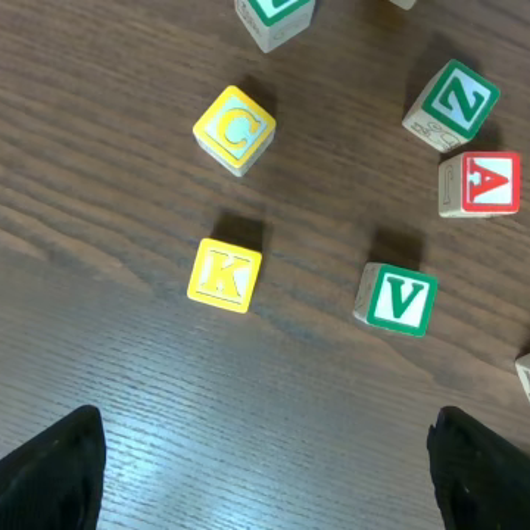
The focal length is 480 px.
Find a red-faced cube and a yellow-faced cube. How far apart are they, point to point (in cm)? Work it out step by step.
Red-faced cube: at (482, 175), depth ≈ 23.0 cm
Yellow-faced cube: at (236, 125), depth ≈ 22.6 cm
Difference across the image ≈ 12.0 cm
Depth difference = 23.0 - 22.6 = 0.4 cm
Total distance = sqrt(difference across the image^2 + depth difference^2) = sqrt(12.0^2 + 0.4^2) = 12.0 cm
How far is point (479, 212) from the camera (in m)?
0.231
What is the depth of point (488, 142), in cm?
26.0
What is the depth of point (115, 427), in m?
0.257
